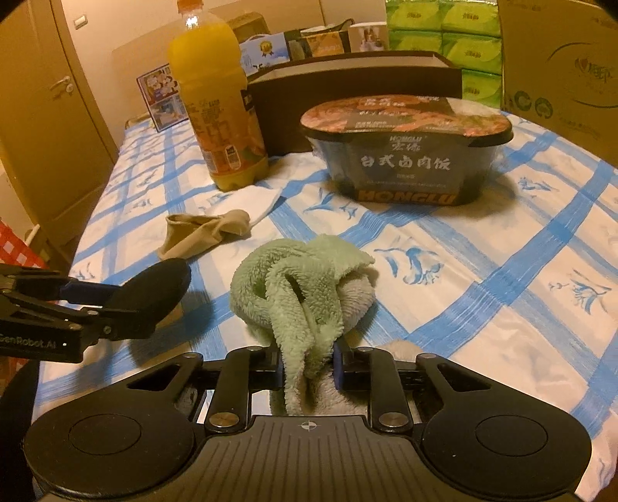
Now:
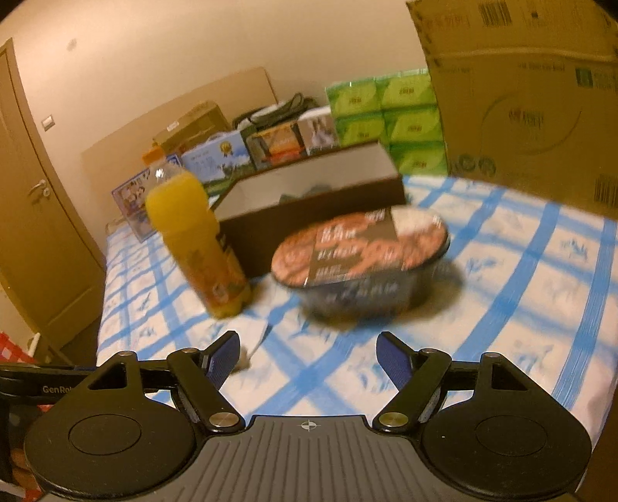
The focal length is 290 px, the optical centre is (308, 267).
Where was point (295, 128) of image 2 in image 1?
[343, 36]
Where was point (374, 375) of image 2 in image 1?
[408, 262]
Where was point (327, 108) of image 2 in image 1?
[382, 22]
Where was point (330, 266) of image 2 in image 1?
[374, 121]
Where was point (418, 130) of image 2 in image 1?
[476, 56]
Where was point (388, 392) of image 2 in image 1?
[425, 286]
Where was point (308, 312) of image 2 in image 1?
[332, 187]
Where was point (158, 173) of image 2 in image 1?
[191, 21]
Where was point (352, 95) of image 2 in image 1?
[412, 10]
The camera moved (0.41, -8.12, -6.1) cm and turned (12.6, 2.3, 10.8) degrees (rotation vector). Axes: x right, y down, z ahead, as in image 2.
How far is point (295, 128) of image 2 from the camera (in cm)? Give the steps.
Same point in image 1: (343, 36)
Lens distortion: too large to triangulate
Estimated depth ≈ 80.9 cm
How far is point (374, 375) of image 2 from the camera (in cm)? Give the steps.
Same point in image 1: (408, 262)
Lens distortion: too large to triangulate
Estimated depth ≈ 28.1 cm
